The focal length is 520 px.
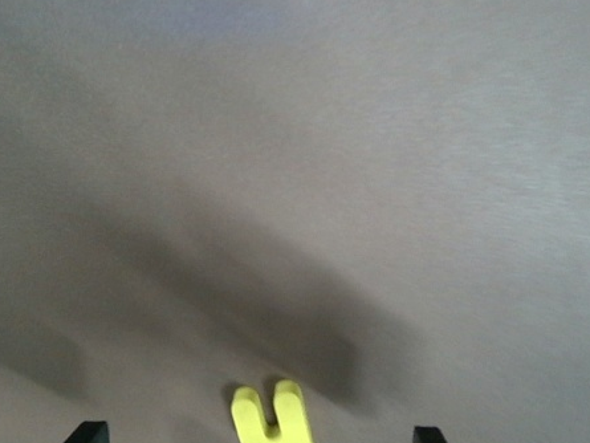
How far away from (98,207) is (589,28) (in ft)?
0.47

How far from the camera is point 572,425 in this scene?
170 millimetres

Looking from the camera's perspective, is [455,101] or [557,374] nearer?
[455,101]

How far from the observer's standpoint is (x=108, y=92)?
14.3cm

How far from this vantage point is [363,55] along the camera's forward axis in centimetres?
14.1

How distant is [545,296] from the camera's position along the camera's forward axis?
0.16 m

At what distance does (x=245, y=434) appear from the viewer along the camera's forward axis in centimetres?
16.1

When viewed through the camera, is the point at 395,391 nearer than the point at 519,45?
No

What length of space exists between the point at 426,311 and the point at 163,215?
8.6 centimetres

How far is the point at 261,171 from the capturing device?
149 millimetres

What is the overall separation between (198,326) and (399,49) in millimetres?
101

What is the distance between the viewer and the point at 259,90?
143 millimetres

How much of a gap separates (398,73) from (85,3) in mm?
85

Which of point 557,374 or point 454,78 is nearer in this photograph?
point 454,78

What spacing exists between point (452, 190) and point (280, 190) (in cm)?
5.0

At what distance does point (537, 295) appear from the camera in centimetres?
15.8

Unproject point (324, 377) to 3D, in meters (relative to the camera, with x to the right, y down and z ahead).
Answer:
(0.010, 0.051, 0.166)

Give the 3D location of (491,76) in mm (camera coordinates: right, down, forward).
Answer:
(53, -39, 142)

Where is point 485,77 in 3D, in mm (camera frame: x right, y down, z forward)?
(52, -39, 142)

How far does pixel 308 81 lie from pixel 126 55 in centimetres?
4.9

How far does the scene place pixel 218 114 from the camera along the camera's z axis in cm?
14.5
